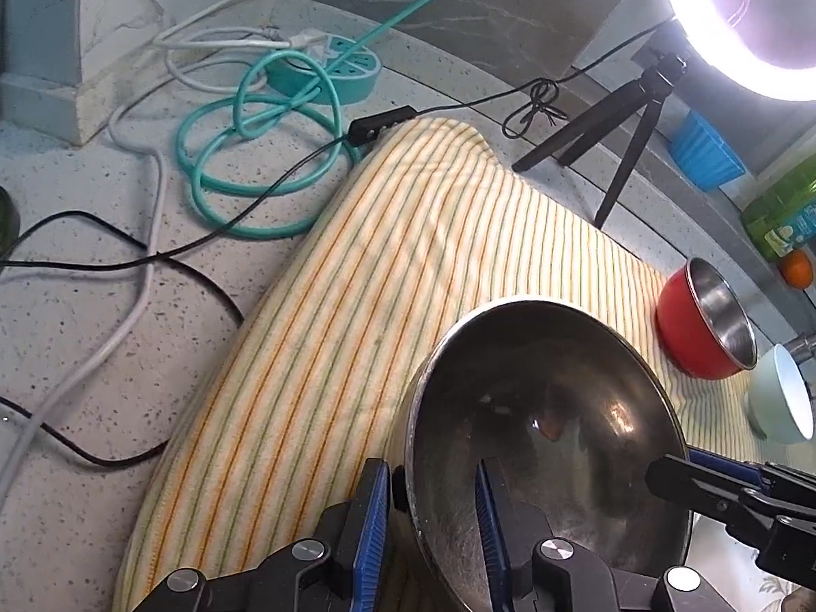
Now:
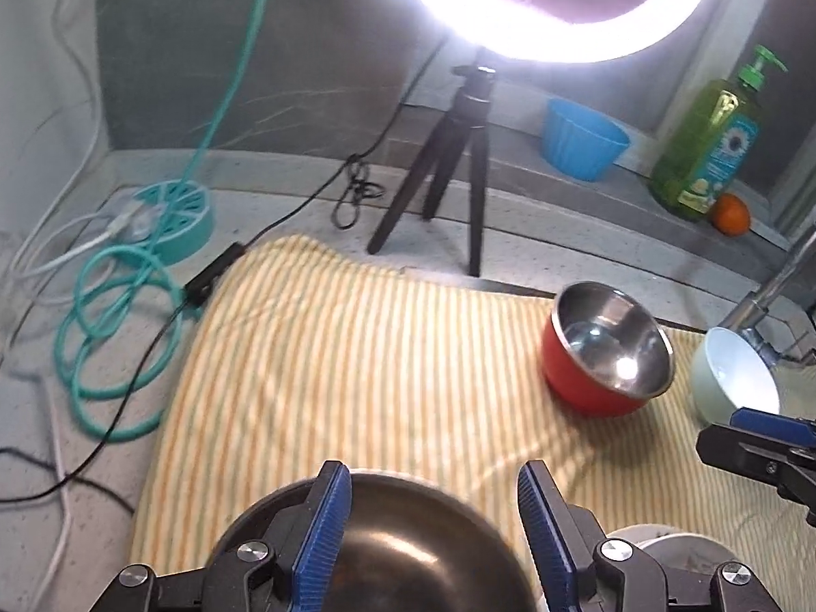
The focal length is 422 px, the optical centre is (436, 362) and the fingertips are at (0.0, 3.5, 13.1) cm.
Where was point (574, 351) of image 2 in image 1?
[700, 306]
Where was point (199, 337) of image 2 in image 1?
[375, 163]
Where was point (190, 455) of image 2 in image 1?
[348, 264]
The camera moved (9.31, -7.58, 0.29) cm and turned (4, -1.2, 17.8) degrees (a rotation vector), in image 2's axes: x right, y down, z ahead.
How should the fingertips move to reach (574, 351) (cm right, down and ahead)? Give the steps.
Match in image 1: (700, 306)
Lens distortion: too large to triangulate
Estimated depth ≈ 26.2 cm
Right of the camera ≈ 8.9 cm
Down from the camera ≈ -0.7 cm
From the fingertips = (right, down, depth) − fingertips = (8.9, -0.7, 26.2) − (0.0, 3.5, 13.1) = (8.9, -4.2, 13.1) cm
Between the fingers? no
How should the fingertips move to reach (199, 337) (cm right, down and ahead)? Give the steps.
Match in image 1: (375, 163)
Lens distortion: too large to triangulate
Estimated depth ≈ 25.4 cm
Right of the camera ≈ -16.1 cm
Down from the camera ≈ -1.7 cm
From the fingertips = (right, down, depth) − fingertips = (-16.1, -1.7, 25.4) − (0.0, 3.5, 13.1) = (-16.1, -5.2, 12.3) cm
Between the fingers? no
